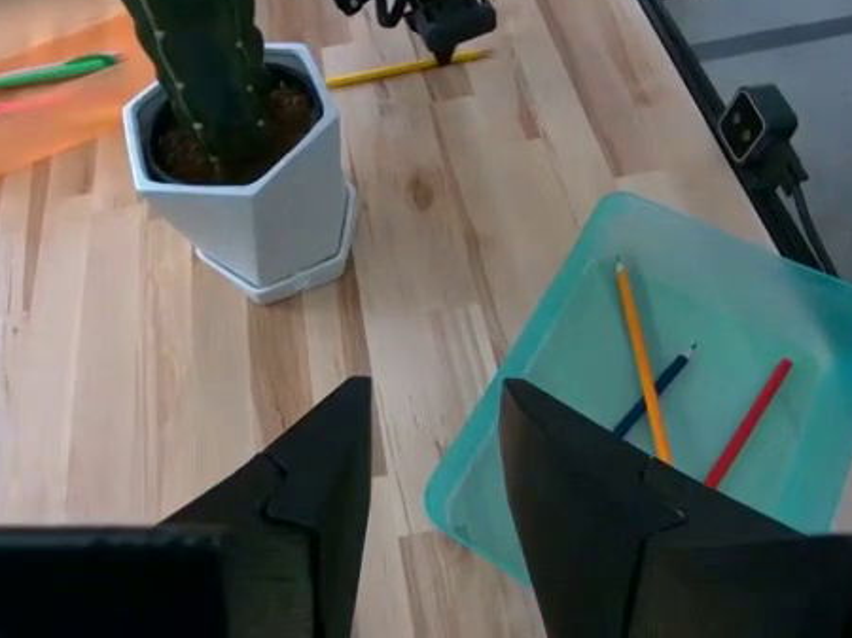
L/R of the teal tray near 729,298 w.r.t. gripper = right
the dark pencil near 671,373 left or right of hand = right
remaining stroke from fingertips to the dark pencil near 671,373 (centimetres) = 28
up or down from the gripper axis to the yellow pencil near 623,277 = down
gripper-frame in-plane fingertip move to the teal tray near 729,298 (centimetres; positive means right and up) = (23, -9)
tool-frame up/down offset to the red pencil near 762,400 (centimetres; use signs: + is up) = -14
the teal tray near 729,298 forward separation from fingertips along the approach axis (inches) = 12
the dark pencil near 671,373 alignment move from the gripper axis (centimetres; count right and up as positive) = (18, -13)
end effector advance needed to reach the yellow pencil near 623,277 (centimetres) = 34
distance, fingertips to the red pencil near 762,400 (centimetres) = 38
